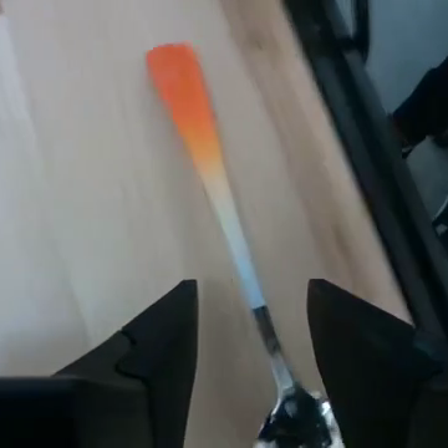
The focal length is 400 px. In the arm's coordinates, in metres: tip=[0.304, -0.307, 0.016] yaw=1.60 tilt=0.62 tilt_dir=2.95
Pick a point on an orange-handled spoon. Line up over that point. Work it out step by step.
Orange-handled spoon: at (212, 162)
Spot straight below the gripper: (242, 302)
Gap right in the picture: about -0.011 m
Gap up in the picture: about 0.045 m
Picture right, in the arm's axes = (cos(yaw), sin(yaw)) = (cos(1.60), sin(1.60)) = (-0.029, 1.000)
Picture up, in the arm's axes = (-sin(yaw), cos(yaw)) = (-1.000, -0.029)
Move = gap right * picture right + gap up * picture up = -0.011 * (-0.029, 1.000) + 0.045 * (-1.000, -0.029) = (-0.045, -0.012) m
New position = tip + move = (0.304, -0.307) + (-0.045, -0.012) = (0.259, -0.319) m
Distance to move = sqrt((-0.045)^2 + (-0.012)^2) = 0.047 m
Already lined up (within 0.02 m)? 0.047 >= 0.02, so no
